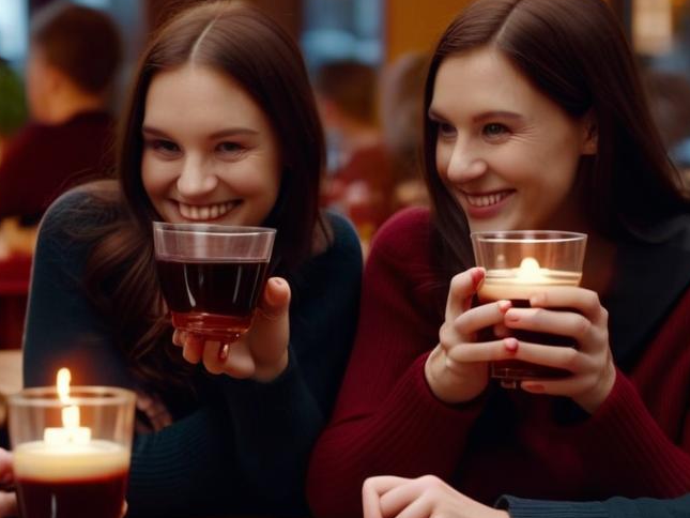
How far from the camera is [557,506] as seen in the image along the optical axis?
191 centimetres

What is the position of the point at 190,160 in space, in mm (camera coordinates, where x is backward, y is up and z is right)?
(-2300, 140, -218)

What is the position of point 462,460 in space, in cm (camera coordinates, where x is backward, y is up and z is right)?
(-228, -28, 16)

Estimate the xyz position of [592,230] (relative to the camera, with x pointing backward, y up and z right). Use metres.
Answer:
(-2.42, 0.04, 0.36)

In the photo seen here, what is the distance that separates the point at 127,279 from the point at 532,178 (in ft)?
1.94

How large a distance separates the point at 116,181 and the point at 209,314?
1.95ft

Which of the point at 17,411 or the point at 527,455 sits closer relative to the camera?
the point at 17,411

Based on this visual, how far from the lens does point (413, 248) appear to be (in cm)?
239

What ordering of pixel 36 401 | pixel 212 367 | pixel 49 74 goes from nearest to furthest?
1. pixel 36 401
2. pixel 212 367
3. pixel 49 74

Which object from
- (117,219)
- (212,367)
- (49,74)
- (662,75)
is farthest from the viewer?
(662,75)

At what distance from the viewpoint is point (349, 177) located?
7.44m

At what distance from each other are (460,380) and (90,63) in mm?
4515

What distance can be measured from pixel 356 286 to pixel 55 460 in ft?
2.81

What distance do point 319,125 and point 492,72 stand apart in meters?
0.30

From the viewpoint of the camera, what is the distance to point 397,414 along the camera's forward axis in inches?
85.5

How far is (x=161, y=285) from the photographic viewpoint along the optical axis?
2021 mm

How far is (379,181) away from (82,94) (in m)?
1.29

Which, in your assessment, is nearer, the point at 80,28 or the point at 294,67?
the point at 294,67

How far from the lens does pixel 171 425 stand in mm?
2315

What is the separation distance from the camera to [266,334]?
2.14 m

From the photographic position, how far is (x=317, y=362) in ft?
7.80

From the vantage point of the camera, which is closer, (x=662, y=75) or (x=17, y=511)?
(x=17, y=511)

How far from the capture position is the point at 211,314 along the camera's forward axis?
1953mm
